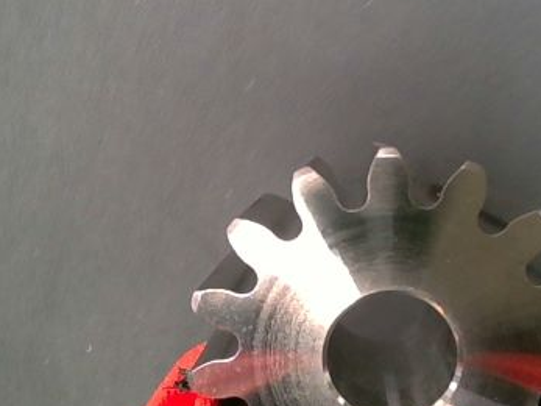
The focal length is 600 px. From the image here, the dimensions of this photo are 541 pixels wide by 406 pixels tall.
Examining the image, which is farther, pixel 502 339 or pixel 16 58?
pixel 16 58

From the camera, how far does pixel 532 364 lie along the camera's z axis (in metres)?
0.070

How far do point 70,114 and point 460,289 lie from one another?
4.12 inches

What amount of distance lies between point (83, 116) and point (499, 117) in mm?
99

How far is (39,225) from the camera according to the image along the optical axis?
0.480 feet

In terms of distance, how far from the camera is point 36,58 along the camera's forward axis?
14.2 cm

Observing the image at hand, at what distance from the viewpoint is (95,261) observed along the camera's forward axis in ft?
0.483

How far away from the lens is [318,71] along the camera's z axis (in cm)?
14.0

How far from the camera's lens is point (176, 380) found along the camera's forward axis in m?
0.081

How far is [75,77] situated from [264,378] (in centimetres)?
9.5

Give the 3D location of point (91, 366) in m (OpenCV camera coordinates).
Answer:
(-0.043, 0.039, 0.151)

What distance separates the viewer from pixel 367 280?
7.1 centimetres

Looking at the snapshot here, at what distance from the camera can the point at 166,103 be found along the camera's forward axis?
0.142 m

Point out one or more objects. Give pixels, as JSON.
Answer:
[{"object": "larger gear", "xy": [393, 356]}]

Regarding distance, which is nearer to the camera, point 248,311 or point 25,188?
point 248,311

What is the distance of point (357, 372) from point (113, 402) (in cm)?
9.6

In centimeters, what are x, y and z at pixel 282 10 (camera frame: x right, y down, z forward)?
(0.3, -4.5, 13.9)
